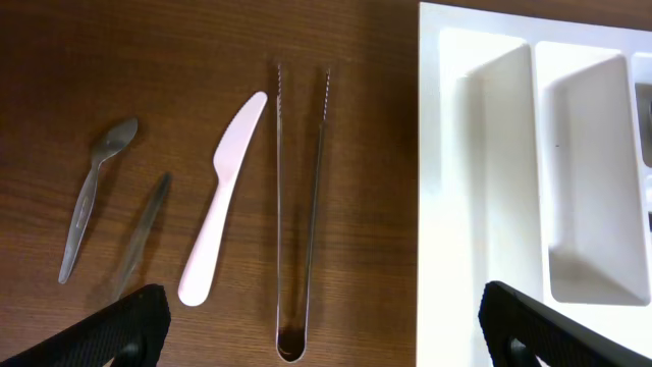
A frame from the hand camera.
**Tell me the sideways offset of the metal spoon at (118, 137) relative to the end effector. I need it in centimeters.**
left: 16.1cm

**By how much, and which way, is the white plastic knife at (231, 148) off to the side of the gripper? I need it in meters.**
left: 0.075m

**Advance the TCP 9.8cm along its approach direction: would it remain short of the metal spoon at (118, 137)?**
yes

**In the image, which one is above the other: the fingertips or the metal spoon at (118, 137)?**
the metal spoon at (118, 137)

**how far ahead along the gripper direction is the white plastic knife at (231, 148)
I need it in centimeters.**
17.7cm

